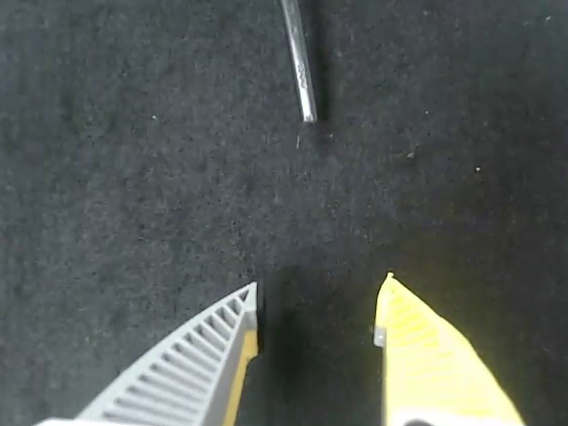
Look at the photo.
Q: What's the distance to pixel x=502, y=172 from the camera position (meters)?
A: 0.136 meters.
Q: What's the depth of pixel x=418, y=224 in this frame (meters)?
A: 0.135 meters.
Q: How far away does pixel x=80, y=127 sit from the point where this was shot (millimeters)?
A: 136 millimeters.
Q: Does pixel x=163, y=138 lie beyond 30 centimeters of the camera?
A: No.
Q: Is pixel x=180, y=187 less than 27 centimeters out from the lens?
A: Yes.
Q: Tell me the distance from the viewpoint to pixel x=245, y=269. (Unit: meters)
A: 0.133 meters.
